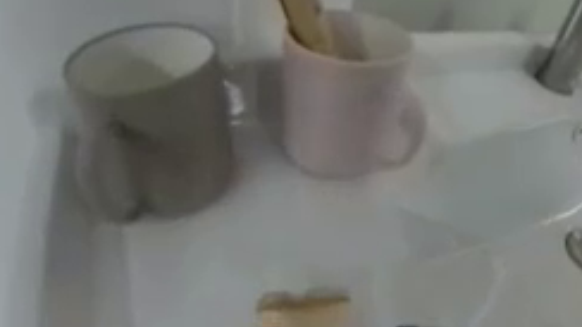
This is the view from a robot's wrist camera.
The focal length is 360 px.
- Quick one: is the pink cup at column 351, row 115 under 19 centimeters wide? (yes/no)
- Yes.
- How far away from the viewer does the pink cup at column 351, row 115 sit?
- Close to 21.0 centimeters.
